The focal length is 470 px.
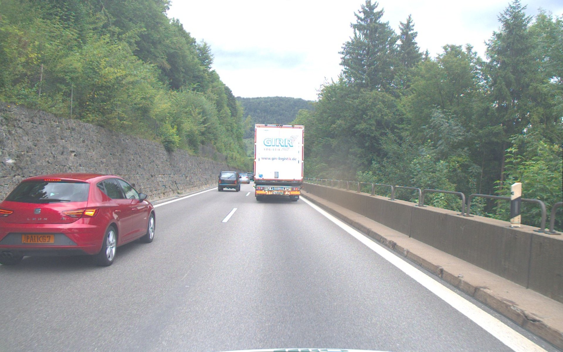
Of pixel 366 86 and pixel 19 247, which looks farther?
pixel 366 86

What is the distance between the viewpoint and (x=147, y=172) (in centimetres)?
2441

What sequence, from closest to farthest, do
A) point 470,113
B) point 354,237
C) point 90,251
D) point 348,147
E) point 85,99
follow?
1. point 90,251
2. point 354,237
3. point 85,99
4. point 470,113
5. point 348,147

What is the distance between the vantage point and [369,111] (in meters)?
46.9

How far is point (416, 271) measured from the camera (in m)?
7.61

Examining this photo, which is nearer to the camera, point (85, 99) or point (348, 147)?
point (85, 99)

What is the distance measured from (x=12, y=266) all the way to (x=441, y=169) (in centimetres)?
2213

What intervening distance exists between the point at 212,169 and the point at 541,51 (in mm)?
42631

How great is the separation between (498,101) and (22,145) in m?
23.7

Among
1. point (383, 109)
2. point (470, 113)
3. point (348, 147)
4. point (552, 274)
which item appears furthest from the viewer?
point (348, 147)

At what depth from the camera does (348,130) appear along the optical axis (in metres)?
53.1

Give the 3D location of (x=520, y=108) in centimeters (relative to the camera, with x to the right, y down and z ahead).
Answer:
(1250, -329, 2520)

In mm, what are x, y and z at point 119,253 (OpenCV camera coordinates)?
(-3099, 1425, 8826)

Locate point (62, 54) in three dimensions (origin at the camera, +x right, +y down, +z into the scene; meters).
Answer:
(-7.45, -3.77, 15.80)

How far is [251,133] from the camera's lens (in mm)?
23517

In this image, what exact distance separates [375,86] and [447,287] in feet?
162

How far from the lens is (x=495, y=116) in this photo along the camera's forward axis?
25473 millimetres

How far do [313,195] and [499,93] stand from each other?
12.2 m

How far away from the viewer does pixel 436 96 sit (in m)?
31.9

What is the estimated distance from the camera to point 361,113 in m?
51.1

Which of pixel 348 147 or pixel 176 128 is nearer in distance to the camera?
pixel 176 128

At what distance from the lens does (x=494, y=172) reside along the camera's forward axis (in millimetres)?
26497

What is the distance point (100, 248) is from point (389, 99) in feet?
141
